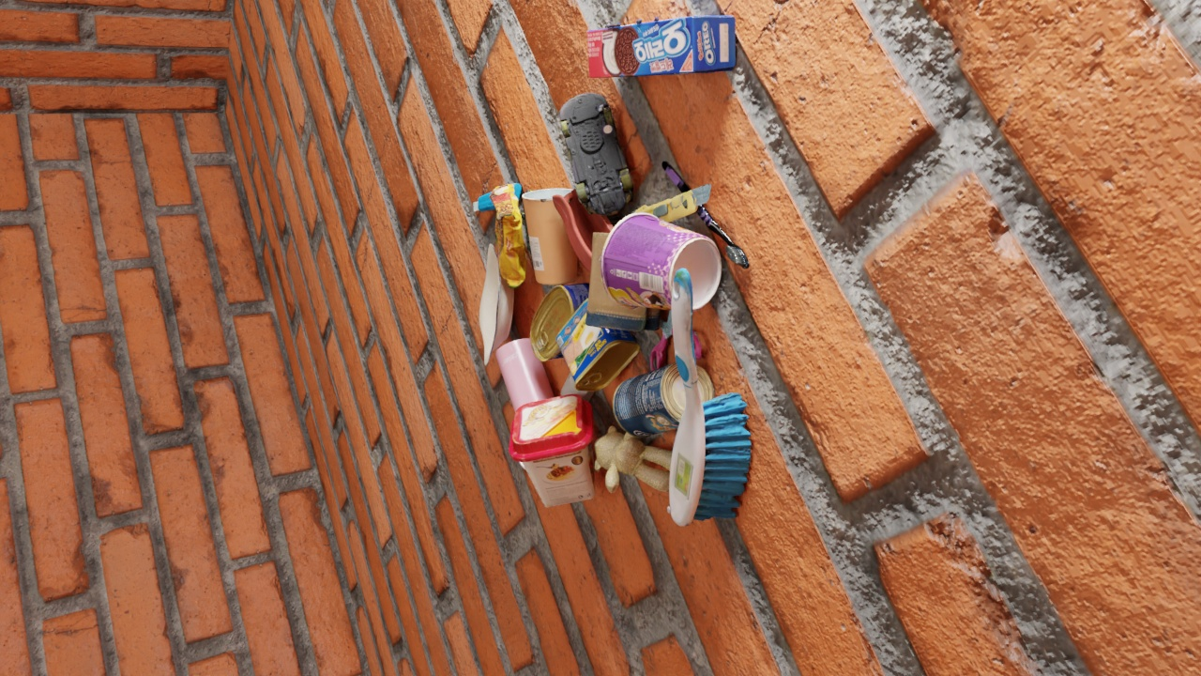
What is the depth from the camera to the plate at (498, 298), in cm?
138.2
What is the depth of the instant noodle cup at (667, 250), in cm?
95.5
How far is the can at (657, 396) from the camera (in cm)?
101.4
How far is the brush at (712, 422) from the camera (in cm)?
92.0
